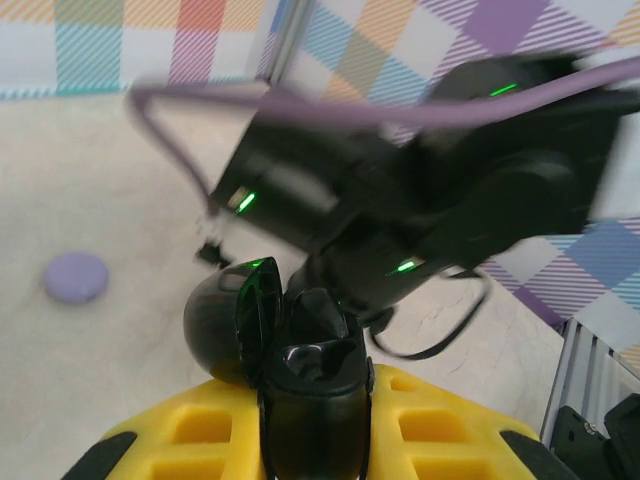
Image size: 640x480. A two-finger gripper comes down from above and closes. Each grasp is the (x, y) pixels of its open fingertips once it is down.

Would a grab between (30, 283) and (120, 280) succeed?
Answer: Yes

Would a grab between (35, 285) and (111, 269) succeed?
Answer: Yes

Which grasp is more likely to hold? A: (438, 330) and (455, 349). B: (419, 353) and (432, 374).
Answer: A

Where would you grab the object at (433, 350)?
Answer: [[433, 330], [452, 357]]

